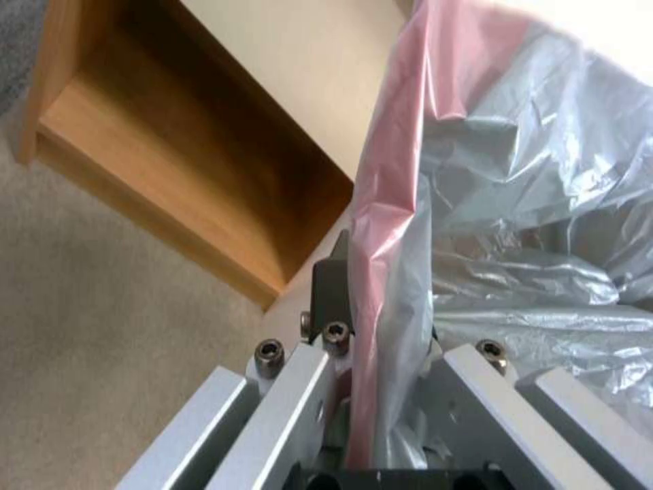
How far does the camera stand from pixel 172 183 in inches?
18.45

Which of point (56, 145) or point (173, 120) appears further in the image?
point (173, 120)

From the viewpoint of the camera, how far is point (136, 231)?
1.569 feet

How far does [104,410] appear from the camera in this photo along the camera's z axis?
0.383 meters

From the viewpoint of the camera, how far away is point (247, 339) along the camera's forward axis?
1.821 ft

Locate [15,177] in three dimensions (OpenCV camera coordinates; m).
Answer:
(-0.376, -0.063, 0.398)

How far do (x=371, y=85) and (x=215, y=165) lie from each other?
312 mm

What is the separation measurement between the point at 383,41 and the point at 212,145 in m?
0.349

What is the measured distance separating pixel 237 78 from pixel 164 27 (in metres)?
0.140

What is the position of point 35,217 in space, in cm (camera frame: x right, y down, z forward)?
(-35.2, -2.7, 39.7)

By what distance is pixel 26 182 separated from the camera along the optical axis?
0.403 metres

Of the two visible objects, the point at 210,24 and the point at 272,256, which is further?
the point at 272,256

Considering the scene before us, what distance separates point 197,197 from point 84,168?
0.140 metres

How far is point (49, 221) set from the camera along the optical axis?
1.333ft

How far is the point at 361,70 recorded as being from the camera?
1.029 feet

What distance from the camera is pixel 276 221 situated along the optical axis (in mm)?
599

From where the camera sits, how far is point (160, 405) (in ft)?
1.405

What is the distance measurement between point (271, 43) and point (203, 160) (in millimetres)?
266

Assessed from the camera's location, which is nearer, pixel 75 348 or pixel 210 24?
pixel 210 24

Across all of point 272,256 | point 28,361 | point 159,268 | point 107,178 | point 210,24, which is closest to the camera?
point 210,24

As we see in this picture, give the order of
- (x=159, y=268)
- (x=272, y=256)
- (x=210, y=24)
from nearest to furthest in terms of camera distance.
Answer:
1. (x=210, y=24)
2. (x=159, y=268)
3. (x=272, y=256)

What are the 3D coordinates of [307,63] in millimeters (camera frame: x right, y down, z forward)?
(-18, -130, 313)

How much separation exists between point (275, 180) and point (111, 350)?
34.0 centimetres
